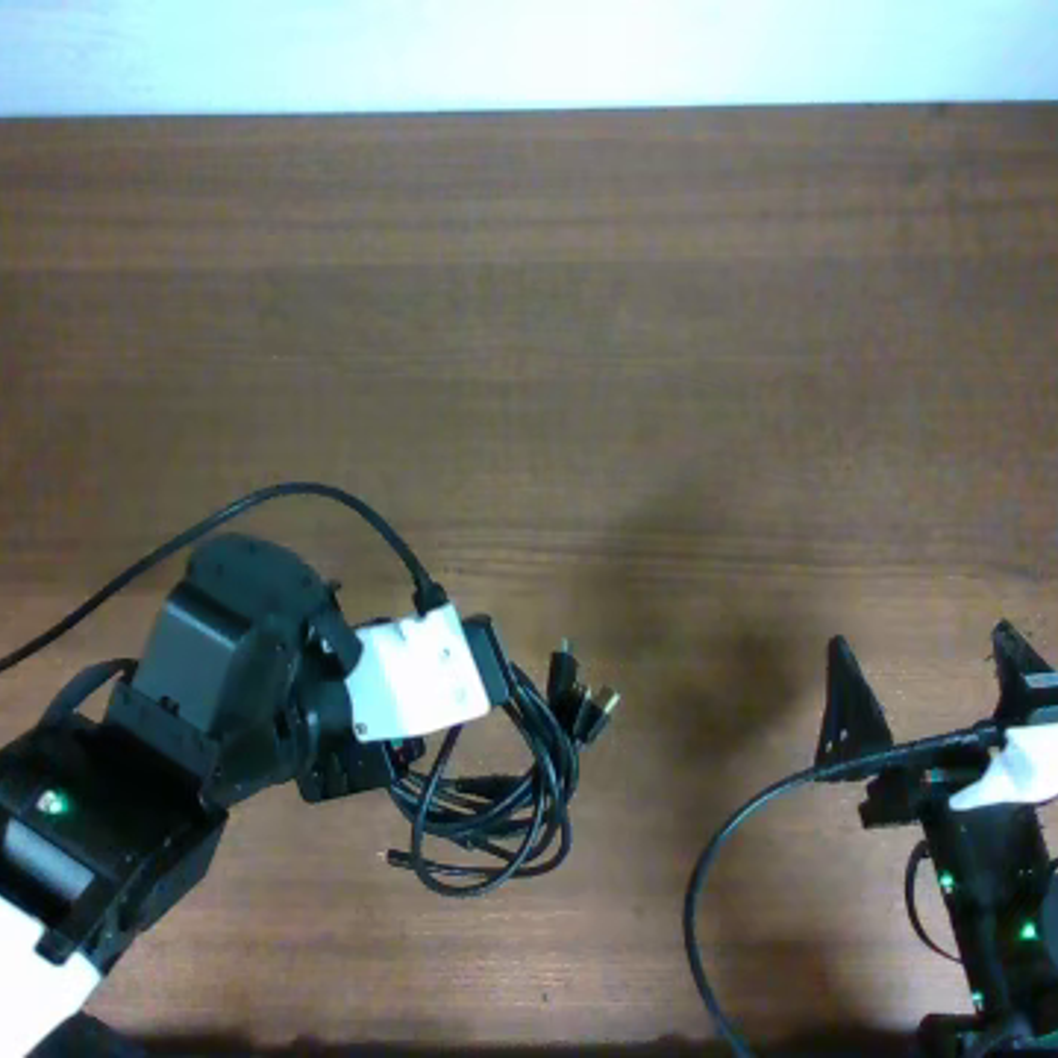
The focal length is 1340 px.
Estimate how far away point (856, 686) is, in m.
0.715
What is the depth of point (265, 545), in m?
0.559
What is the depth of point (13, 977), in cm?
46.7
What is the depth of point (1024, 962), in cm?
61.8
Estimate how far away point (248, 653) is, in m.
0.523
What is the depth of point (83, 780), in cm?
50.6
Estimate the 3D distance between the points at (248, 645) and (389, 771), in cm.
14.0
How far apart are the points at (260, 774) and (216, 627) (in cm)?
10.4
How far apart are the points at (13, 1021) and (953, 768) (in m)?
0.468
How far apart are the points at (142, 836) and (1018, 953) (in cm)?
40.6
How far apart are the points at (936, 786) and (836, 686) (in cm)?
8.3
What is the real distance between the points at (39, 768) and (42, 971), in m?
0.075
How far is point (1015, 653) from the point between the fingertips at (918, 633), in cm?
5.3
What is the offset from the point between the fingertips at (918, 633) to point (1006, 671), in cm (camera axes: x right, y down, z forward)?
5.2, 2.2, 0.4
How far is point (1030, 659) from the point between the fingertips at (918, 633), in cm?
6.0
